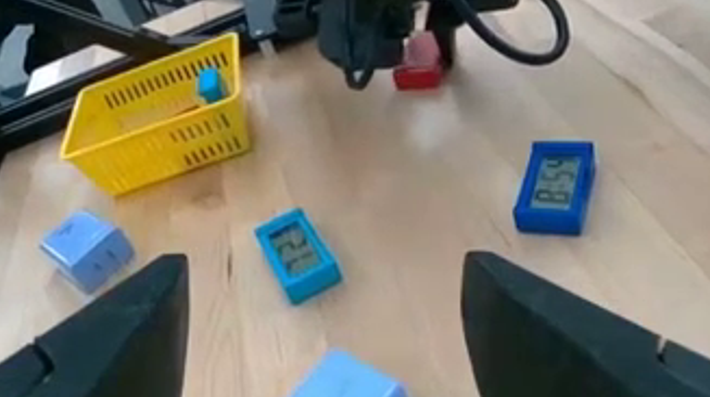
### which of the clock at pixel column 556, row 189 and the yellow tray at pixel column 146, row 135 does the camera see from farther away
The yellow tray.

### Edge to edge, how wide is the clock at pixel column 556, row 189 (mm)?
Roughly 35 mm.

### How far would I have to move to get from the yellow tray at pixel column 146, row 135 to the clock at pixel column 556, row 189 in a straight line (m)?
Roughly 0.295 m.

